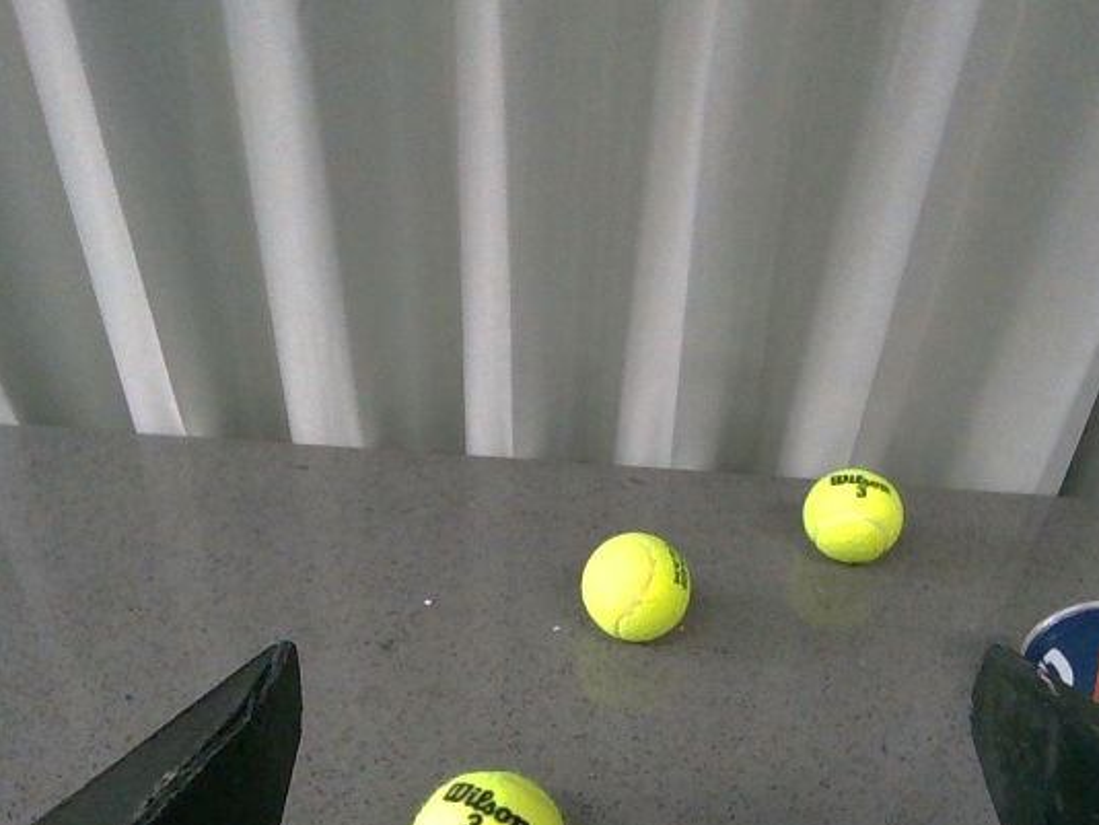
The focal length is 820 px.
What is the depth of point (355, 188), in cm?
61.3
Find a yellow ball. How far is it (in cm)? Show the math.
Position in the image: (851, 509)
Endpoints: (803, 516), (902, 516)
Apparent size = 902 - 803 = 99 px
Actual size ≈ 6.8 cm
Depth = focal length · actual size / apparent size = 820 · 6.8 / 99 = 56.3 cm
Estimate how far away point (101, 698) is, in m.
0.454
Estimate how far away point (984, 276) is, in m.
0.626
